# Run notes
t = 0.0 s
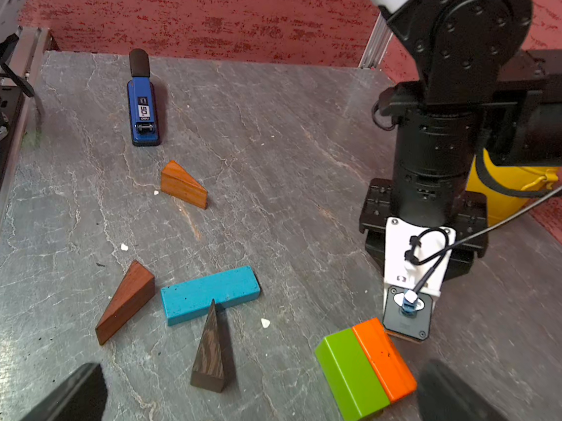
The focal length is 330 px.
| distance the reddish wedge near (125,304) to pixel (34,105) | 34 cm |
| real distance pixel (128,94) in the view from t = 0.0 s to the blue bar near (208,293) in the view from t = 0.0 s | 32 cm |
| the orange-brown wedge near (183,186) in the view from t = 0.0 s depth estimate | 38 cm |
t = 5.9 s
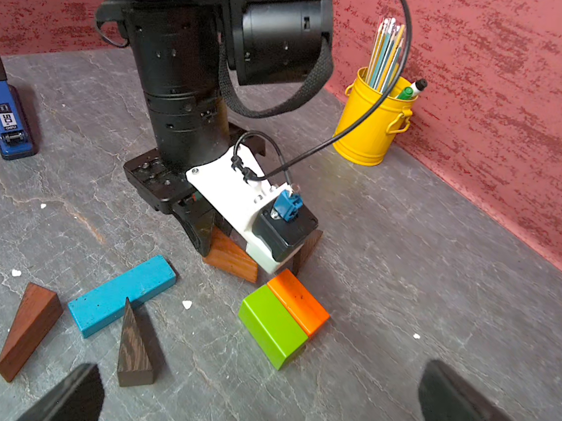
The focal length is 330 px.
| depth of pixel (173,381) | 27 cm |
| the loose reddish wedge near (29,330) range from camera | 24 cm |
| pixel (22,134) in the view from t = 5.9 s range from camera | 36 cm |
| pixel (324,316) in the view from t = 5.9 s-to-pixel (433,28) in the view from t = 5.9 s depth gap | 23 cm |
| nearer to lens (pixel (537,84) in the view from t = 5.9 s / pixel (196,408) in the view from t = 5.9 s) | Pixel (196,408) in the view from t = 5.9 s |
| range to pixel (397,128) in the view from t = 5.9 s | 51 cm |
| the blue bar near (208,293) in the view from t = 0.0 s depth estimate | 31 cm |
